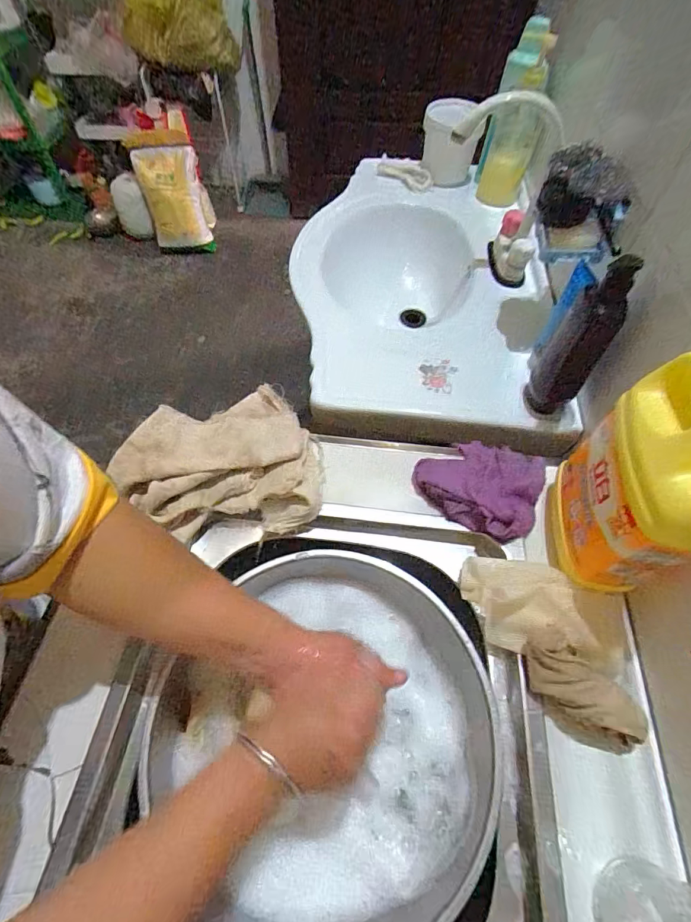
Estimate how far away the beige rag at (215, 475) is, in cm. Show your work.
Endpoints: (107, 466), (323, 464)
Physical size ≈ 25.6 cm
Size in pixels = √((323 - 107)² + (466 - 464)²) = 216 px
Focal length ≈ 410 px
Depth = focal length · physical size / size in pixels = 410 · 25.6 / 216 = 48.6 cm
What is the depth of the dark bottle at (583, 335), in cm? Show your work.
Endpoints: (636, 255), (533, 412)
Physical size ≈ 23.0 cm
Size in pixels = √((636 - 533)² + (412 - 255)²) = 188 px
Depth = focal length · physical size / size in pixels = 410 · 23.0 / 188 = 50.2 cm
